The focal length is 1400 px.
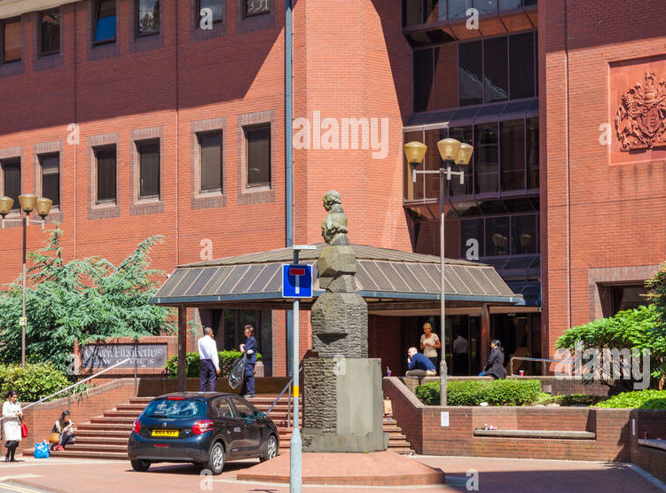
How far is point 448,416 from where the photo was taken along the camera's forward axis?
28.3 m

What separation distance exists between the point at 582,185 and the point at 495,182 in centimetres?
474

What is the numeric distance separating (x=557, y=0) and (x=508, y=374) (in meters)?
9.36

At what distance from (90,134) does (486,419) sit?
64.0ft

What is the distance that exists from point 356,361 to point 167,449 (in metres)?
4.41

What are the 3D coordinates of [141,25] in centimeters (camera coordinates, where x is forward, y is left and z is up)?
(4219, 579, 668)

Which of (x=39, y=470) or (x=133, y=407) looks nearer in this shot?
(x=39, y=470)

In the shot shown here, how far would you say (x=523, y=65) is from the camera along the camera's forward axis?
3818 centimetres

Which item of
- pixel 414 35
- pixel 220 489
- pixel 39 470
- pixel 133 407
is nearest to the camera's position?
pixel 220 489

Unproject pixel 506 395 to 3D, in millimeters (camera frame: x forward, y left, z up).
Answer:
(29517, -3635, -3119)

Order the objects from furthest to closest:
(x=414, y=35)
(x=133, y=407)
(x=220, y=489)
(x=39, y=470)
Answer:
(x=414, y=35) → (x=133, y=407) → (x=39, y=470) → (x=220, y=489)

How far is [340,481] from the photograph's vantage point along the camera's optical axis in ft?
70.1

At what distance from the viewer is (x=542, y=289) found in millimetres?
34600

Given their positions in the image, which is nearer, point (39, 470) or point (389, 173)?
point (39, 470)

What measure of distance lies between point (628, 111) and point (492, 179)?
605 cm

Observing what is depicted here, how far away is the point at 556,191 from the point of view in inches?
1332

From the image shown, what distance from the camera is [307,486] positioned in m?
21.4

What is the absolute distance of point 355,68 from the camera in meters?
38.2

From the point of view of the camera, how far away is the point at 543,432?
2684 cm

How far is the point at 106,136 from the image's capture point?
42.5 meters

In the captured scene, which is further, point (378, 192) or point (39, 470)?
point (378, 192)

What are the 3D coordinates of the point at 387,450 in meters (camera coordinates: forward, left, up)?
(26.48, -1.03, -3.82)

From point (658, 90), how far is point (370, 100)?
358 inches
